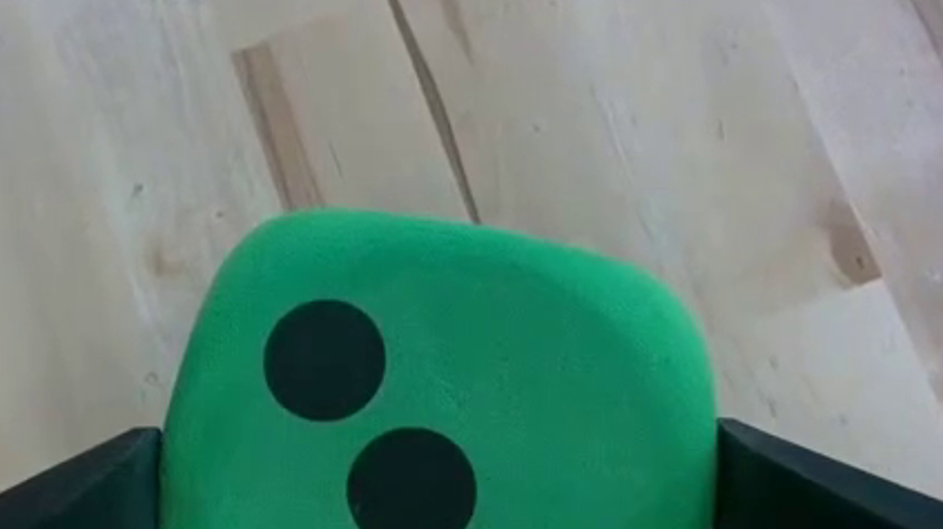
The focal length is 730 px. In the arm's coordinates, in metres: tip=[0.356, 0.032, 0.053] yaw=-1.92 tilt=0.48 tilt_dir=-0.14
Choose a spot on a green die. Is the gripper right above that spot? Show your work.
Green die: pixel (429, 481)
Going straight down, the gripper lands at: (450, 465)
Offset right in the image ≈ -0.003 m
Offset up in the image ≈ -0.001 m
Image right, in the arm's axes = (cos(yaw), sin(yaw)) = (cos(-1.92), sin(-1.92)) = (-0.342, -0.940)
Image up, in the arm's axes = (-sin(yaw), cos(yaw)) = (0.940, -0.342)
Move = offset right × image right + offset up × image up = -0.003 × (-0.342, -0.940) + (-0.001) × (0.940, -0.342) = (0.000, 0.003) m
New position = tip + move = (0.356, 0.032) + (0.000, 0.003) = (0.356, 0.035) m
Length of the move = √(0.000² + 0.003²) = 0.003 m
Lined up (within 0.02 m)? 0.003 < 0.02, so yes
